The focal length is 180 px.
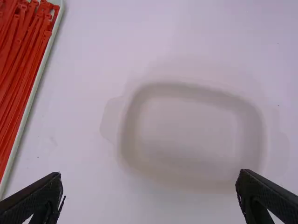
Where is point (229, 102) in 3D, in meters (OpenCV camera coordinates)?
(0.117, -0.017, 0.268)

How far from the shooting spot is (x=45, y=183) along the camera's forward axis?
0.262 feet

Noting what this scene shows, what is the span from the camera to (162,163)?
26.5 centimetres

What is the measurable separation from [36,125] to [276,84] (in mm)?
384

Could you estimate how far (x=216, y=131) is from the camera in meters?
0.271

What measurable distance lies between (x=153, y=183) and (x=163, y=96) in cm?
12.9

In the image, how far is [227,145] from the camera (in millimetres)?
267

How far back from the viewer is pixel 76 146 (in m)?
0.276

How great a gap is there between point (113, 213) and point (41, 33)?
30.9 centimetres

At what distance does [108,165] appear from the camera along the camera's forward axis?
0.884 ft

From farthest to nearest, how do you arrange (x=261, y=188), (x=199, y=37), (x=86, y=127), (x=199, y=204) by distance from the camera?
1. (x=199, y=37)
2. (x=86, y=127)
3. (x=199, y=204)
4. (x=261, y=188)

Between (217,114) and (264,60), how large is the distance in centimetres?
12.2

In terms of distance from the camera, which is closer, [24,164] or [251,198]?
[251,198]

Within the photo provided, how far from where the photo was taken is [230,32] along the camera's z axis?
0.306 m

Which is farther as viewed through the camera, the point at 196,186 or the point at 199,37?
the point at 199,37

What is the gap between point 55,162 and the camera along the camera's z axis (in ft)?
0.895

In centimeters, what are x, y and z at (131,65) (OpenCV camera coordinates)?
(-3.0, -7.9, 29.9)

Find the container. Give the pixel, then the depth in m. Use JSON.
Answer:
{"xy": [191, 131], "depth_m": 0.273}
